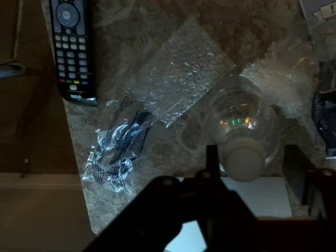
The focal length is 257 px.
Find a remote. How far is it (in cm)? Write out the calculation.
Location: (72, 52)
Opposite edges: (53, 54), (93, 51)
Apparent span = sqrt((93 - 53)^2 + (54 - 51)^2) = 40 px
Real span: about 5.2 cm
Depth = focal length * real span / apparent span = 257 * 5.2 / 40 = 33.4 cm
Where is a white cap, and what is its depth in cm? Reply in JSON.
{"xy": [245, 163], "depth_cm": 16.4}
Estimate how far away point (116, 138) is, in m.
0.350
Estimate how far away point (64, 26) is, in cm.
31.0
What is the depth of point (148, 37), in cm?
33.1
